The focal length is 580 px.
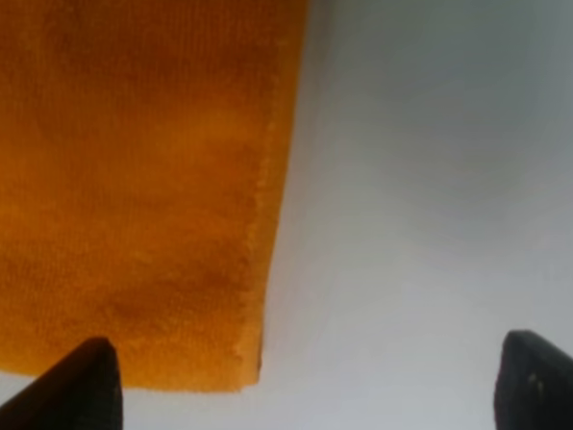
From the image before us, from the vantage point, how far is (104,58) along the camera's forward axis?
144 mm

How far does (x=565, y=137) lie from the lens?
0.146m

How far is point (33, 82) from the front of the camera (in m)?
0.149

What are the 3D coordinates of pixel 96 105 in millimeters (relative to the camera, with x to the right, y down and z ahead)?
(-48, -28, 147)

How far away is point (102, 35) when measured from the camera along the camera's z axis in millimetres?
143

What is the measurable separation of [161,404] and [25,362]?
0.041m

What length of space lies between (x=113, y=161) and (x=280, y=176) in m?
0.043

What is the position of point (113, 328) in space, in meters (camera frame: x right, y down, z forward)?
(-0.046, 0.030, 0.156)

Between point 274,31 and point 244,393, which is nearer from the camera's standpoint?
point 274,31

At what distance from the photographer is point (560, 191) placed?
14.9cm

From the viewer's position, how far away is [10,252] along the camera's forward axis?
0.159 m

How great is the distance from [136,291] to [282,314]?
0.041 m

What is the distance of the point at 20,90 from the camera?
15.0 centimetres

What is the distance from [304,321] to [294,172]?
0.042 metres

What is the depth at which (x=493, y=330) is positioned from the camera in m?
0.159

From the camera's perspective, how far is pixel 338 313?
16.3 cm

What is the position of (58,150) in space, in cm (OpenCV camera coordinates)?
(-6.0, -1.7, 15.3)

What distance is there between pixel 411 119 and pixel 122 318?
92mm

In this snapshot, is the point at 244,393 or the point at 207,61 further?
the point at 244,393

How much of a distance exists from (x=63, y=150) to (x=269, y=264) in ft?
0.202
